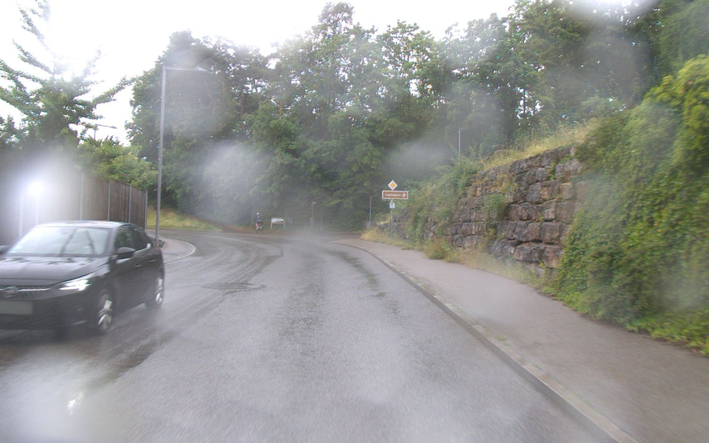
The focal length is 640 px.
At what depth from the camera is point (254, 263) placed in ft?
71.1

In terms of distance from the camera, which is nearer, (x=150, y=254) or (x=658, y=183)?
(x=658, y=183)

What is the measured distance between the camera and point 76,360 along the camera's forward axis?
846 cm

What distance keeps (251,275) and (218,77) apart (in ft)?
174

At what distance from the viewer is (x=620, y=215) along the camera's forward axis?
1034 cm

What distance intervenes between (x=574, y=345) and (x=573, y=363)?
2.91ft

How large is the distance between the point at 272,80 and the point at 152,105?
53.0ft

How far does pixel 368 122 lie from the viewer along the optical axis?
5586 cm

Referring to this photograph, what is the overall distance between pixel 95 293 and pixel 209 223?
2377 inches

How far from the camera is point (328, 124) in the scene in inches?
2409

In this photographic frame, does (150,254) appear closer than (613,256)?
No

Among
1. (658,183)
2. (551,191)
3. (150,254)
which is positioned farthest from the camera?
(551,191)

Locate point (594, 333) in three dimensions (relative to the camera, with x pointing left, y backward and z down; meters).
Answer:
(-3.02, -8.06, 1.34)

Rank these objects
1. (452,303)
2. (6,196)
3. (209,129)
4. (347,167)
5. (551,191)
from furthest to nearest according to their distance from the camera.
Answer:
(209,129), (347,167), (6,196), (551,191), (452,303)

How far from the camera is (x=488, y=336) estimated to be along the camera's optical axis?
802 centimetres

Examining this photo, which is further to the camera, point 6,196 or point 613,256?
point 6,196

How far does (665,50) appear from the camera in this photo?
42.4 feet

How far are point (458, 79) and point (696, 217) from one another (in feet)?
147

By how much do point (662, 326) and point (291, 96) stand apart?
186ft

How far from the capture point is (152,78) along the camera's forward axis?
7565 cm

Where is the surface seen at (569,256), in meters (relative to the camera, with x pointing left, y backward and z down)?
(-4.06, -12.12, 0.63)

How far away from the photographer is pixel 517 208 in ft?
57.5

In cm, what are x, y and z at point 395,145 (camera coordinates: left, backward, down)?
(-360, -5563, -626)
